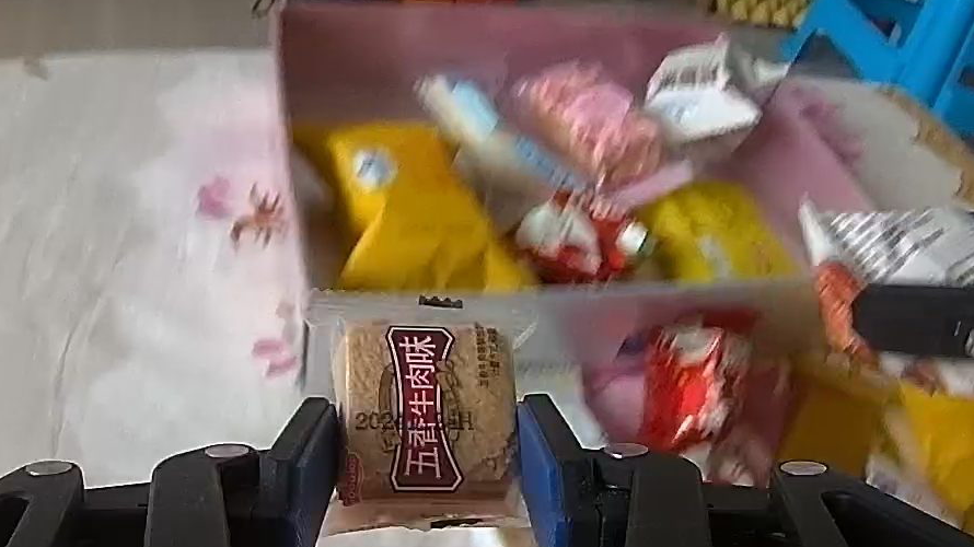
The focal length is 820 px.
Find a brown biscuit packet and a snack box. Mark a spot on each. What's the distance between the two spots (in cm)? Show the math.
Brown biscuit packet: pixel (430, 406), depth ≈ 14.6 cm
Snack box: pixel (351, 60), depth ≈ 39.6 cm
Offset across the image ≈ 11.9 cm
Depth offset = 39.6 - 14.6 = 25.0 cm
Straight-line distance = √(offset across the image² + depth offset²) = √(11.9² + 25.0²) = 27.7 cm
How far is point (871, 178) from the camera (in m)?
0.438
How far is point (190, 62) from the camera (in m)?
0.409
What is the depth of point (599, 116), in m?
0.356
